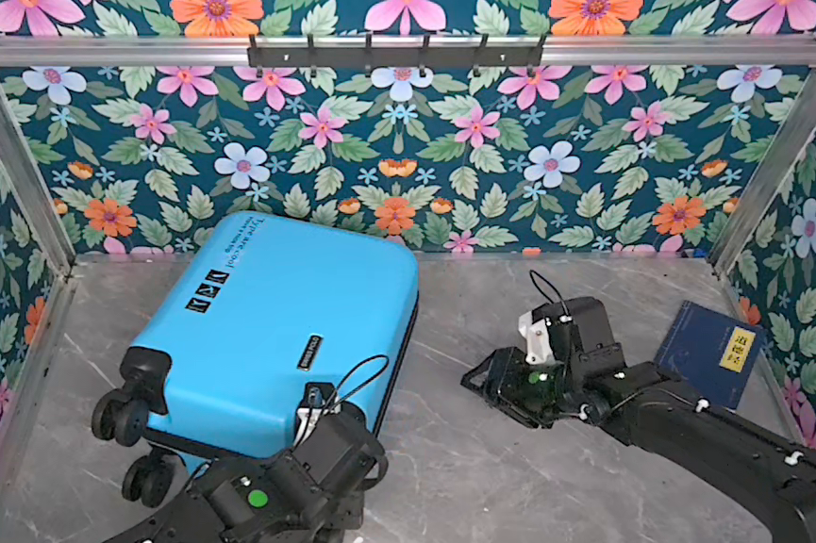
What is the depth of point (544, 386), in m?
0.779
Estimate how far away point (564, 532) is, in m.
0.914
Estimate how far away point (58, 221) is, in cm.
119.6
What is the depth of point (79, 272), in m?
1.236
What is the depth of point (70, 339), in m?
1.114
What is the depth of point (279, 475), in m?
0.600
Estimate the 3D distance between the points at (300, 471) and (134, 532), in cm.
14.6
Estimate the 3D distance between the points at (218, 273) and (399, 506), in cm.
39.6
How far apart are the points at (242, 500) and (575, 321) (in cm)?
38.5
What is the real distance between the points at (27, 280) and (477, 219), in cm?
77.3
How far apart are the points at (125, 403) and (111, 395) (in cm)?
2.4
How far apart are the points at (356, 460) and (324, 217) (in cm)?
67.3
